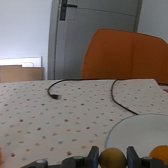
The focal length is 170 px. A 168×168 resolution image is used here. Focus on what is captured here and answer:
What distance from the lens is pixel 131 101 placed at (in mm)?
406

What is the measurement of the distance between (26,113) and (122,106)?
20.8 centimetres

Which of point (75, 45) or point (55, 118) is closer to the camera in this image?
point (55, 118)

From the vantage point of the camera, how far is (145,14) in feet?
4.923

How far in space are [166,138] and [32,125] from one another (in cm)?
24.2

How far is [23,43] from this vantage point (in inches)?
61.25

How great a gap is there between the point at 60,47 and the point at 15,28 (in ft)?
1.604

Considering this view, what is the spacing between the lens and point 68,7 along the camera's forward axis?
4.897ft

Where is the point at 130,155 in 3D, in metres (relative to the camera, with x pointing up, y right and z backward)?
(-0.051, 0.033, -0.112)

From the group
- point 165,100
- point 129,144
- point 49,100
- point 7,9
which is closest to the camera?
point 129,144

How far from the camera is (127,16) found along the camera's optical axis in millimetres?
1614

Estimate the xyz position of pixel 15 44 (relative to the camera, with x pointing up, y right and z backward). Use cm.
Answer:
(39.6, -67.0, -154.0)

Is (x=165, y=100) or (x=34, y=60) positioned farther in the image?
(x=34, y=60)

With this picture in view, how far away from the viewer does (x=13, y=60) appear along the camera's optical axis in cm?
157.4

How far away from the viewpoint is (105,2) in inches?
60.30

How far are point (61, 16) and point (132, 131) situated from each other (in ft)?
4.842

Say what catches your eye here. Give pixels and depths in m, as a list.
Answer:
- small round olive-green fruit (113,162): 0.122 m
- round white plate (152,124): 0.276 m
- dotted white tablecloth (24,113): 0.336 m

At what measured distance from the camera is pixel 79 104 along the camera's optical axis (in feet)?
1.251
